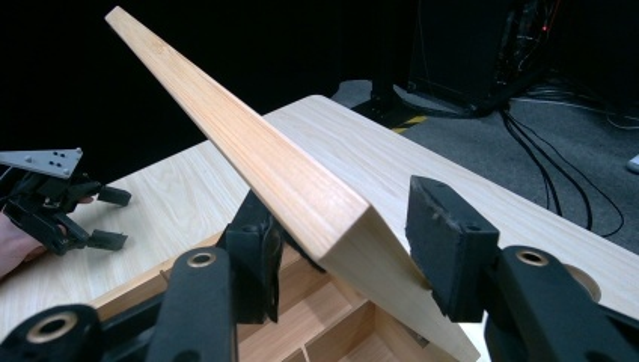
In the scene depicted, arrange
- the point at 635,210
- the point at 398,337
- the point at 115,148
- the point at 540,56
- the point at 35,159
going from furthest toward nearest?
the point at 540,56 > the point at 635,210 > the point at 115,148 > the point at 35,159 > the point at 398,337

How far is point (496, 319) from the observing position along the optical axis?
6.8 centimetres

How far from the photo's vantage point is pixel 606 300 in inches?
12.13

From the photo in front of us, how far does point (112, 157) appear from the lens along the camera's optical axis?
1017 mm

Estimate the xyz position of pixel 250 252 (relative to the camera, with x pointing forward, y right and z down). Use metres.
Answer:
(0.072, -0.015, 0.016)

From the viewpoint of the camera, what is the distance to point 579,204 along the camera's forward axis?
1.152m

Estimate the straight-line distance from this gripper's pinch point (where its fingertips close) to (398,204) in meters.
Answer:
0.340

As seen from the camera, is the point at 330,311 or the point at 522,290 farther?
the point at 330,311

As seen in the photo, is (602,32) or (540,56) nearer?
(602,32)

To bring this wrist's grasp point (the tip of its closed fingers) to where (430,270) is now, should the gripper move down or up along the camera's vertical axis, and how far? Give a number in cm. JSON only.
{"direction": "down", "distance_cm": 1.7}

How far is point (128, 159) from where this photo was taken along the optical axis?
41.38 inches

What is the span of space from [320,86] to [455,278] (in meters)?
1.591

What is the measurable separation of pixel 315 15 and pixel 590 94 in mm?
1416

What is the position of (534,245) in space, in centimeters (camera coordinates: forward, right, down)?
(36.4, 24.1, 7.2)

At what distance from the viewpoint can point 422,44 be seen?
151.6 centimetres

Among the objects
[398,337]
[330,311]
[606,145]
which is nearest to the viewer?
[398,337]

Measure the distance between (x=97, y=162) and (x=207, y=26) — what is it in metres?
0.571

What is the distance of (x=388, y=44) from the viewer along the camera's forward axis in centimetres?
150.8

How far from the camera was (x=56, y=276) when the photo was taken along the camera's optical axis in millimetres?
414

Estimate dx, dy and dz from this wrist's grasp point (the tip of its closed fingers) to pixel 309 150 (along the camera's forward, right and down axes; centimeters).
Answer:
(44.7, -2.4, -5.8)

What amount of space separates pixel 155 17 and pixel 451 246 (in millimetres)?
1193

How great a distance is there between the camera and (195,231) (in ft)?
1.456

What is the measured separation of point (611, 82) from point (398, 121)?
0.993 metres

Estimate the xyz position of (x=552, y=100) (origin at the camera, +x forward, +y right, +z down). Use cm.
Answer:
(168.0, 120.6, -41.5)

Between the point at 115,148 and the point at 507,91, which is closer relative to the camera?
the point at 115,148

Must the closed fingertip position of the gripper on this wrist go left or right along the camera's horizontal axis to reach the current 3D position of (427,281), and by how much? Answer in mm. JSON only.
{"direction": "right", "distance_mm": 20}

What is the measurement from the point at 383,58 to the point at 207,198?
1.297 meters
